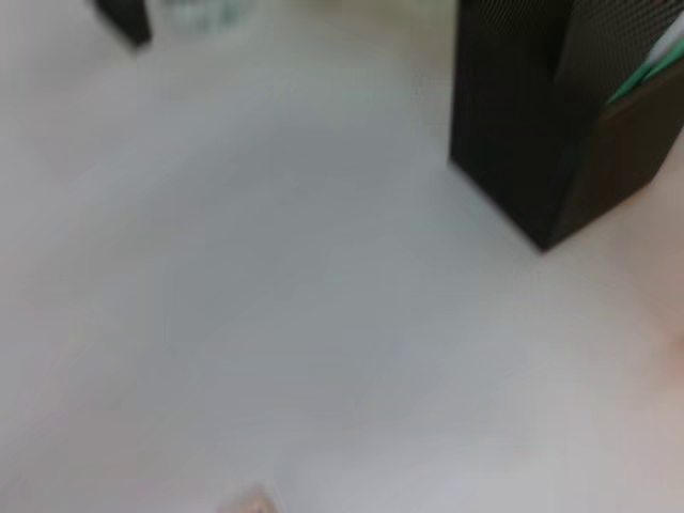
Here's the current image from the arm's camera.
Input: Give me the range from the camera to point <477, 402>. Answer in a sentence.
Output: The camera is separated from point <477, 402> by 277 millimetres.
Input: point <230, 102> vs point <175, 356>, which is further away
Answer in a sentence.
Output: From the camera's viewpoint, the farther of point <230, 102> and point <175, 356> is point <230, 102>.
Input: Point <162, 196> is how far from the camera? Answer in a sentence.
Output: Point <162, 196> is at a depth of 337 millimetres.
Input: Now find how far point <440, 252> is from point <665, 27>. Answer in a sentence.
Output: The straight-line distance between point <665, 27> and point <440, 252> is 130 millimetres.
Input: How far is point <175, 356> from point <162, 196>? Answer in a sentence.
Output: The real-world distance between point <175, 356> and point <162, 196> is approximately 88 millimetres.
